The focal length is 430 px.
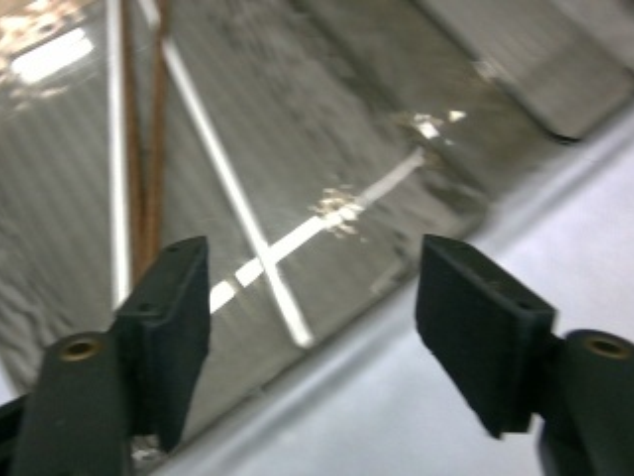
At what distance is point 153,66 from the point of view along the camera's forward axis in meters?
0.237

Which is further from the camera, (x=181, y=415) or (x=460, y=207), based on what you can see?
(x=460, y=207)

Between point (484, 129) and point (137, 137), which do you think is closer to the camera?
point (137, 137)

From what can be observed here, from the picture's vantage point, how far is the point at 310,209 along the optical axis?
223 millimetres

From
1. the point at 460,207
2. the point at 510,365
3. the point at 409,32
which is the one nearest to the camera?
the point at 510,365

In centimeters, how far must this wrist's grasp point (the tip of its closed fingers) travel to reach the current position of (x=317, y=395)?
10.4

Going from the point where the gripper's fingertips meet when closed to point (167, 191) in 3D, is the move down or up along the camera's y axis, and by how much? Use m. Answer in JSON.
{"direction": "up", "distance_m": 0.032}

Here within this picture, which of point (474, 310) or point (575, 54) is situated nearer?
point (474, 310)

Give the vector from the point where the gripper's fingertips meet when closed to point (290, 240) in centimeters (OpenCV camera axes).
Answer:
(-1.4, -0.6, 10.2)

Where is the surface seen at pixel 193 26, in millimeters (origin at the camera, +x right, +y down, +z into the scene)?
(-74, -125, 249)

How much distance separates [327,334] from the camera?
0.671 feet

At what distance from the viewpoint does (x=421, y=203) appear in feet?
0.762

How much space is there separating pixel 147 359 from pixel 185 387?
0.047ft

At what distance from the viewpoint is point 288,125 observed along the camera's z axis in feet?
0.774

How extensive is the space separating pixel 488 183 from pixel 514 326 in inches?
7.28

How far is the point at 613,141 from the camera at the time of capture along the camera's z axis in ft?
0.852

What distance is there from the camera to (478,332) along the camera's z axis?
0.081 meters

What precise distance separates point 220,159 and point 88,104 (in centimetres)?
8.2

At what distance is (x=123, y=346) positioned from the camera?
0.067m

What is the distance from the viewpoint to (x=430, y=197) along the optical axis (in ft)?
0.768

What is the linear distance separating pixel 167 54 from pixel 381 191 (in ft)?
0.473

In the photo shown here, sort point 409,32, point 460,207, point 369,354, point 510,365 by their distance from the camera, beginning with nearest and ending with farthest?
point 510,365, point 369,354, point 460,207, point 409,32

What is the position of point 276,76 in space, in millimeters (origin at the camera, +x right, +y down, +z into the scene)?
(-24, -92, 245)

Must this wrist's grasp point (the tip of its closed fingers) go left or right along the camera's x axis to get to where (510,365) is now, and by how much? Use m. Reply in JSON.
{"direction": "right", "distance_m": 0.032}

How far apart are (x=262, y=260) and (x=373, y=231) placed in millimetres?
59

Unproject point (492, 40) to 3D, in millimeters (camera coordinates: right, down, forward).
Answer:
(107, -121, 272)
